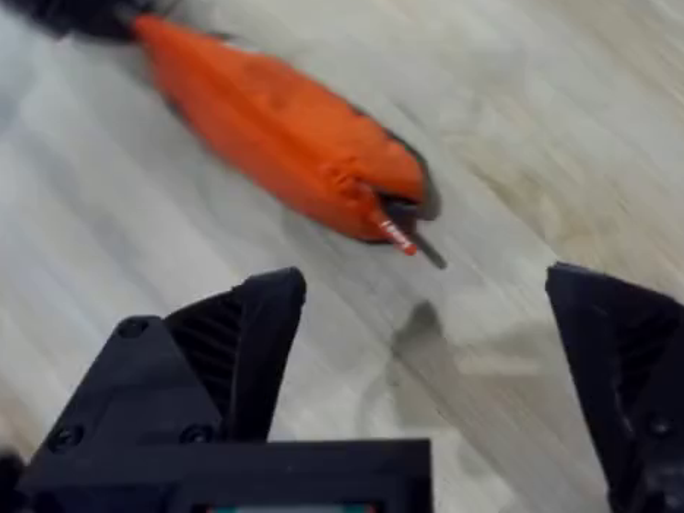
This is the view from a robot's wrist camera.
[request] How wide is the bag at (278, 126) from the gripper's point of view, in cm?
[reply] About 8.1 cm across.
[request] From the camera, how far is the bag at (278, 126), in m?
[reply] 0.326 m, roughly.
